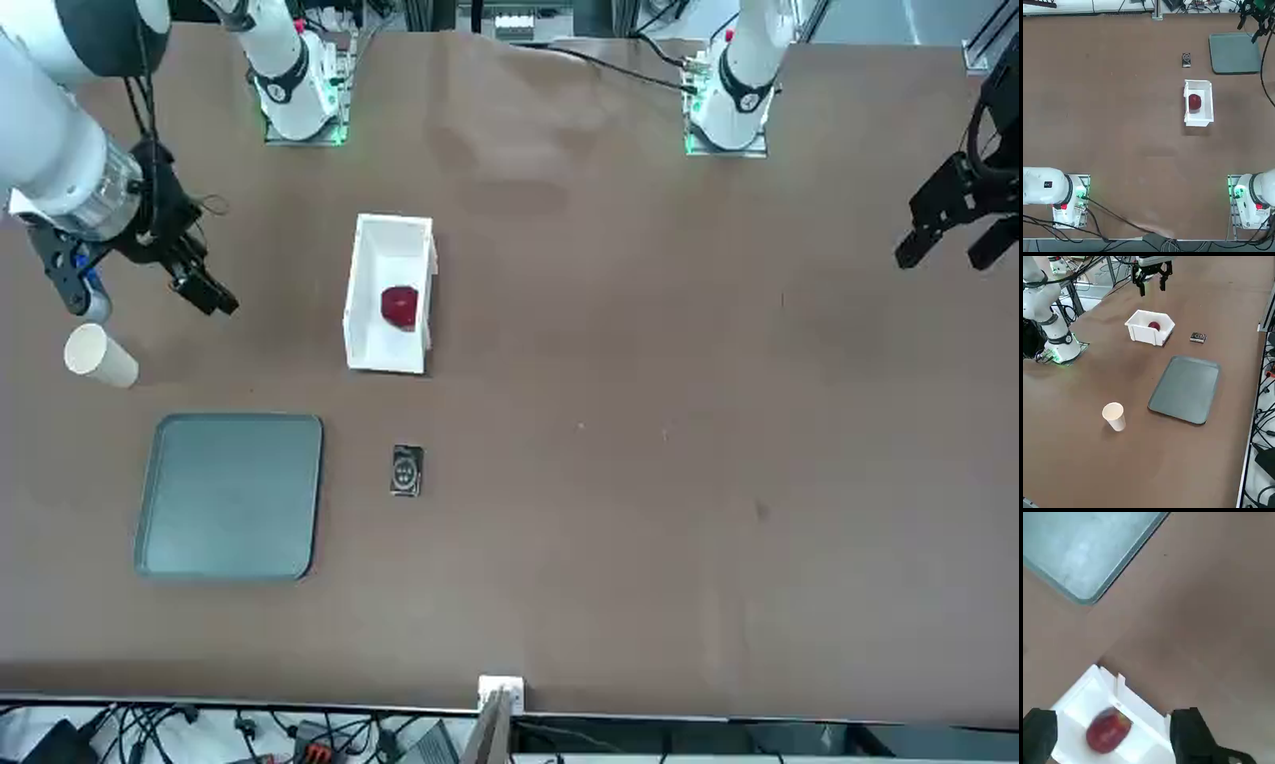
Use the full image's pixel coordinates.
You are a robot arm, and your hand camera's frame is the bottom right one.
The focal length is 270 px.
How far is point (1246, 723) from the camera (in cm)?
55.8
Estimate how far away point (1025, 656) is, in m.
0.516
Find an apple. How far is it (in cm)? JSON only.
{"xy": [1108, 729], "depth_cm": 49.3}
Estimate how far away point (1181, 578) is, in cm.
48.4
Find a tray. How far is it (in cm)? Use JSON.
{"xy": [1089, 523], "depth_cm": 45.8}
